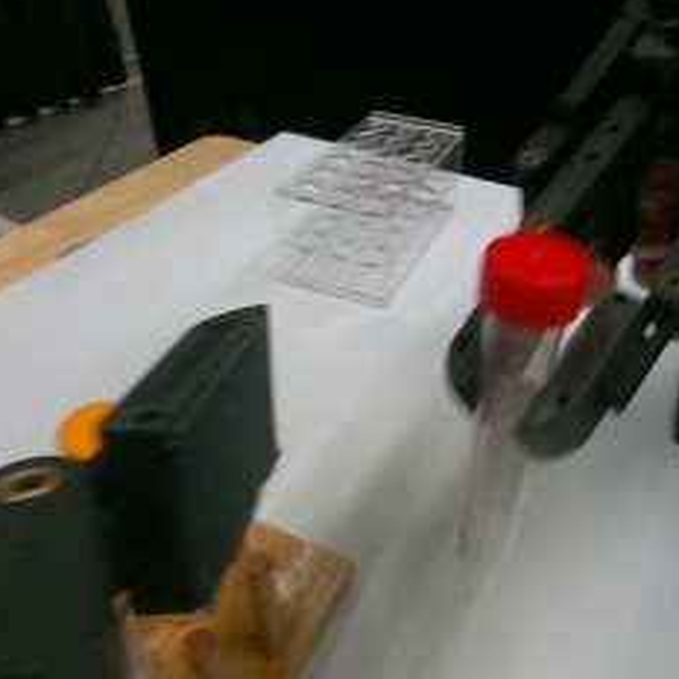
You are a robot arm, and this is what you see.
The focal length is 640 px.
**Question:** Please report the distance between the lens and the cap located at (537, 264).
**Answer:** 12.6 centimeters.

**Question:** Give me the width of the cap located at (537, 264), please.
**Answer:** 1.9 centimeters.

